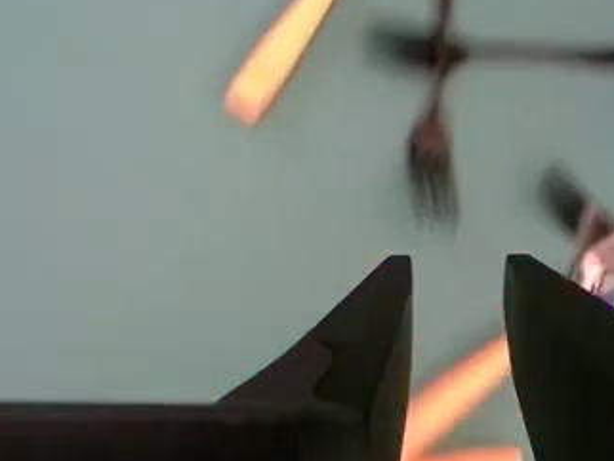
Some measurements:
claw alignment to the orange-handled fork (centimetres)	left by 7, up by 1
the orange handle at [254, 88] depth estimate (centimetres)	29
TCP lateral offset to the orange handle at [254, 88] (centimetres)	left by 8
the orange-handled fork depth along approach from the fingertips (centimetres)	21
